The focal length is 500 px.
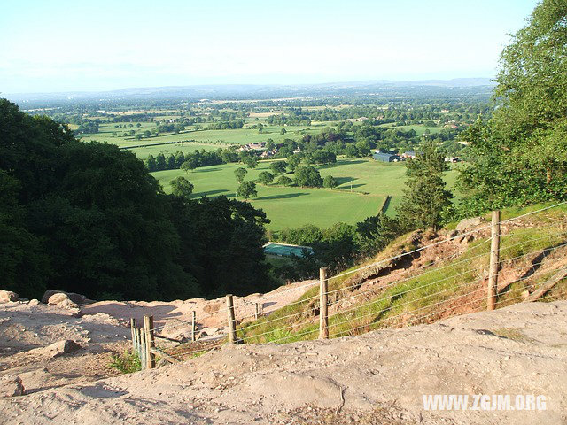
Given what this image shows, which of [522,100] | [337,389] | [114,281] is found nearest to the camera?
[337,389]

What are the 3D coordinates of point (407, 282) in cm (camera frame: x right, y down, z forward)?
(293, 164, 1181)

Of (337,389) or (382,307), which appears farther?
(382,307)

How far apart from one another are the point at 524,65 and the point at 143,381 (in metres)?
18.7

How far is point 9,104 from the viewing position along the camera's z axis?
29.3m

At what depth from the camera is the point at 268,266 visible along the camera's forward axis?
37875 mm

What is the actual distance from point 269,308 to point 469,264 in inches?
299

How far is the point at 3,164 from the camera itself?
27.2 metres

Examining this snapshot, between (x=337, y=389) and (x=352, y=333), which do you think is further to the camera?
(x=352, y=333)

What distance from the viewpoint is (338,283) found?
1286 centimetres

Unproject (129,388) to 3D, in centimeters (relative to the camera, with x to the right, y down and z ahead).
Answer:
(-264, 302, 862)

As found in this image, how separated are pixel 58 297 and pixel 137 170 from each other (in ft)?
36.1

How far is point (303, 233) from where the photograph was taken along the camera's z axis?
182 feet

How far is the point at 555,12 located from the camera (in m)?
19.0

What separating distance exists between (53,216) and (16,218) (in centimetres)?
186

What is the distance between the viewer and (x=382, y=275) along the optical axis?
43.1 ft

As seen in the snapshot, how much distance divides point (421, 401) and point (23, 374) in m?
9.00

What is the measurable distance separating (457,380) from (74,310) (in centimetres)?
1550

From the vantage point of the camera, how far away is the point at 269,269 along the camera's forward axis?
39.6 metres

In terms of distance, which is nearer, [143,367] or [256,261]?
[143,367]

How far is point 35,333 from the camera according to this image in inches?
606

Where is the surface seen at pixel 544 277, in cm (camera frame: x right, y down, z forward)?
(545, 136, 1048)

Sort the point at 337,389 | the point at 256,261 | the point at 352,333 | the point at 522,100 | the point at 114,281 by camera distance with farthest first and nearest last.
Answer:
the point at 256,261
the point at 114,281
the point at 522,100
the point at 352,333
the point at 337,389
